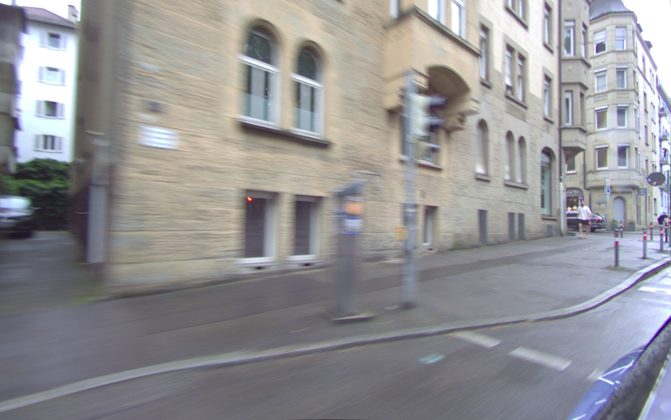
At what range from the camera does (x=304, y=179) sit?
7.20m

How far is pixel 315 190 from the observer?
7.37 meters

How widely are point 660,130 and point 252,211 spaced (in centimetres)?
4868

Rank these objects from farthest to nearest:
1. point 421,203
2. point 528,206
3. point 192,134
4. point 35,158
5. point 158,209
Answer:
point 35,158, point 528,206, point 421,203, point 192,134, point 158,209

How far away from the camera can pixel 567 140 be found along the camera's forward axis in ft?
57.5

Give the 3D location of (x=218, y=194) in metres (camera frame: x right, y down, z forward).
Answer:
(-1.95, -0.19, 6.00)

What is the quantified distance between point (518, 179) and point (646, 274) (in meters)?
6.85

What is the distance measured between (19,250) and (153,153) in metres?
7.64

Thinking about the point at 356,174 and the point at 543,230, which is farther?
the point at 543,230

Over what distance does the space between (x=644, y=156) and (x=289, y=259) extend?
125ft

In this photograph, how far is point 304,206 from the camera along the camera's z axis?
25.7 ft

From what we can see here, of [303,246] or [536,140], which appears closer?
[303,246]

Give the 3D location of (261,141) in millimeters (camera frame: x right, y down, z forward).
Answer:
(-1315, -1170, 6582)

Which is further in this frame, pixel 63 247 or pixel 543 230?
pixel 543 230

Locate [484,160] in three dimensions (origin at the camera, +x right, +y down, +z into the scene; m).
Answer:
(5.51, -1.58, 12.49)

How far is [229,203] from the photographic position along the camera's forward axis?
6.12 m

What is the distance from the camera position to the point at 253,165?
6.45m

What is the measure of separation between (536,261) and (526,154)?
23.6 ft

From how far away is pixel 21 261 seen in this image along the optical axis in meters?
8.16

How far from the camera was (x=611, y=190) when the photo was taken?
27321 millimetres

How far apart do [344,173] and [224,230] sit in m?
3.06

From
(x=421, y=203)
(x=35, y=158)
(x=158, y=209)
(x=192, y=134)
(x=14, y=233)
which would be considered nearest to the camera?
(x=158, y=209)

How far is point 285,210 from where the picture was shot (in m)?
6.88
